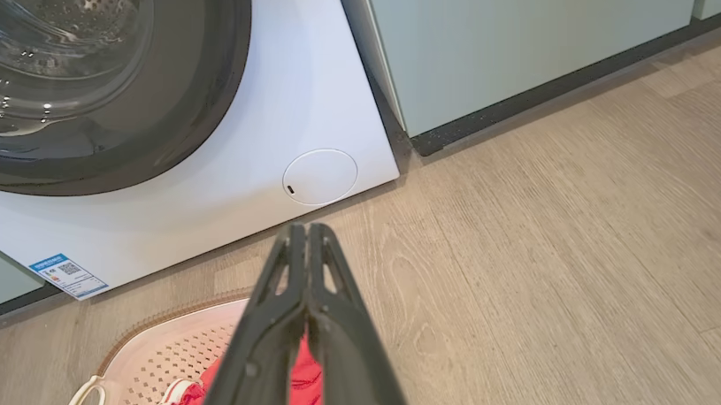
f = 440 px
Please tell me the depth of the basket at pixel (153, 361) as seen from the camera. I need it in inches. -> 20.1 inches
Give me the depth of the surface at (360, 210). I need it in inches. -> 27.6 inches
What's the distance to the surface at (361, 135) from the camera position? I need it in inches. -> 23.8 inches
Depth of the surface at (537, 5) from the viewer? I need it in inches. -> 21.6 inches
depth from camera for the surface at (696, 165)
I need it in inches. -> 23.2 inches
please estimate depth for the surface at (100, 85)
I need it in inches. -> 18.1 inches
